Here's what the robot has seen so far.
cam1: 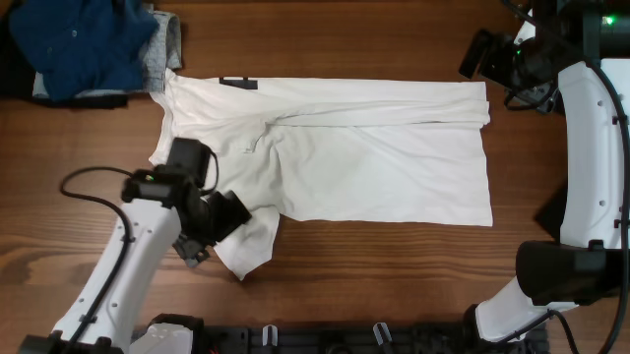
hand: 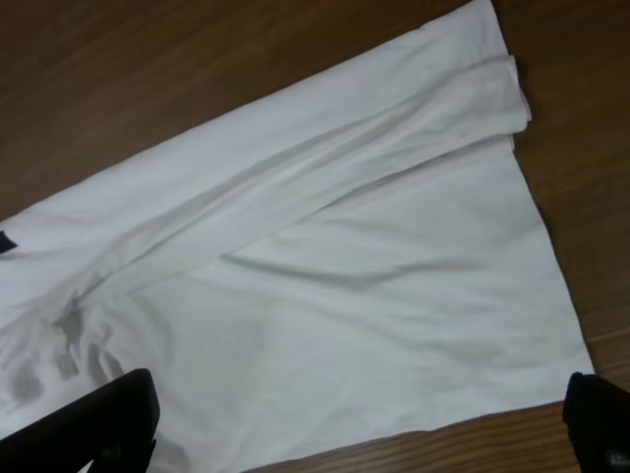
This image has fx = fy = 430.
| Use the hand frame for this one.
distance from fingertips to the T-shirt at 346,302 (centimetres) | 29 |
